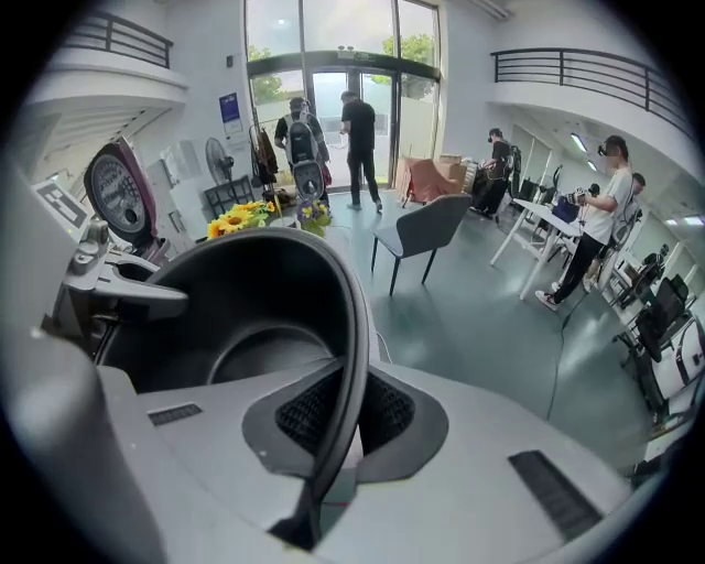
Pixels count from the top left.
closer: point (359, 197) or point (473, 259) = point (473, 259)
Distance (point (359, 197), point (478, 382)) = 2.72 metres
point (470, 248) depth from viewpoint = 1.73 metres
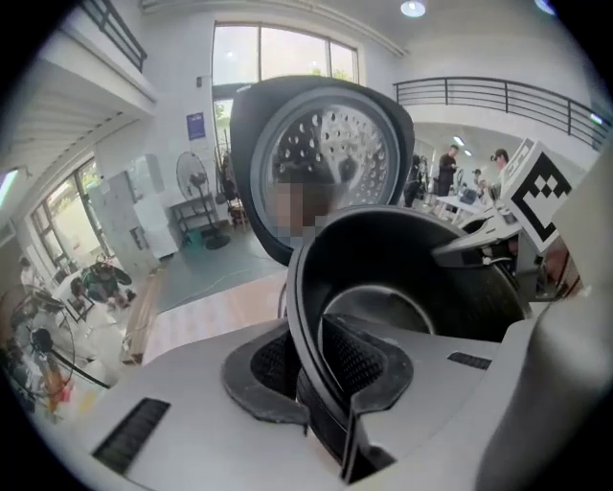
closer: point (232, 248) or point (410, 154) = point (410, 154)
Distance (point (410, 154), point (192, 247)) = 2.85 metres
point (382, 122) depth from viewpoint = 0.15 metres
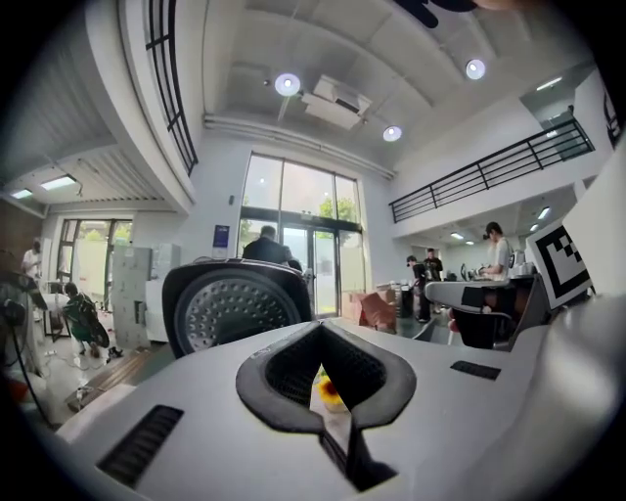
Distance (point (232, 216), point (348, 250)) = 3.17 metres
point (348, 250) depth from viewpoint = 4.32 metres
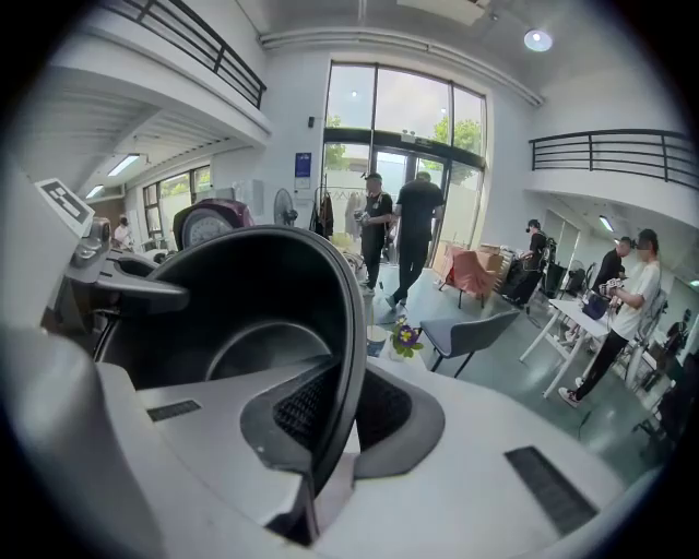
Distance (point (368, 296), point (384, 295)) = 0.32 metres
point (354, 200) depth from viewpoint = 2.78 metres
